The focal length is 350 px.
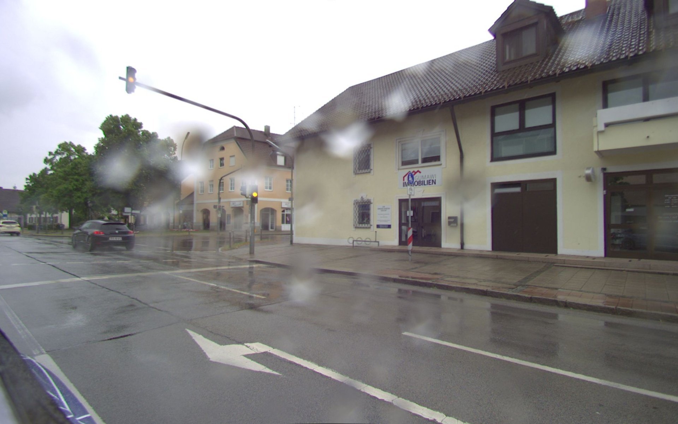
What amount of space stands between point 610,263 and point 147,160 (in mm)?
41705

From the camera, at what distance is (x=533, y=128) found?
1268 cm

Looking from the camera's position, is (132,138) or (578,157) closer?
(578,157)

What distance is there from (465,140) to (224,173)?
119 ft

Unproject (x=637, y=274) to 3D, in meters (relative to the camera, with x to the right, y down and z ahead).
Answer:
(7.98, 1.63, 9.26)

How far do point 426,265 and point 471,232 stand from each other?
12.1 feet

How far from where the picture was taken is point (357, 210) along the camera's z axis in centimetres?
1823

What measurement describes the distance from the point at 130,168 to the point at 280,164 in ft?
54.6

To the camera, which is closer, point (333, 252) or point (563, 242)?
point (563, 242)

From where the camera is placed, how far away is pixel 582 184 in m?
11.6

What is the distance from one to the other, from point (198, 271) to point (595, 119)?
527 inches

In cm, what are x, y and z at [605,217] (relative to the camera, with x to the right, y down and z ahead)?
(858, 21, 1112)

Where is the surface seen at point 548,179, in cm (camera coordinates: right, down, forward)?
(750, -106, 1233)

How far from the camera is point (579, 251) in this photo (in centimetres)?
1161

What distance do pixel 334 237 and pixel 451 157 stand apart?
24.6ft

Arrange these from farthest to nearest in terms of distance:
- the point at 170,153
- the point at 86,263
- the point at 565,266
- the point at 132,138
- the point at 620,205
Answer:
the point at 170,153 → the point at 132,138 → the point at 620,205 → the point at 86,263 → the point at 565,266

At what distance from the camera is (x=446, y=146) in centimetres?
1488

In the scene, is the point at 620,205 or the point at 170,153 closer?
the point at 620,205

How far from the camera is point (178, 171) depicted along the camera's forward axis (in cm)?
4484

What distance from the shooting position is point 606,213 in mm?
11158

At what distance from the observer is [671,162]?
33.4 feet

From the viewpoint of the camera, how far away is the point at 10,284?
25.7ft

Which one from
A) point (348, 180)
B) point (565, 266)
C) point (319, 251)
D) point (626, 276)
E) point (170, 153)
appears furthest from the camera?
point (170, 153)
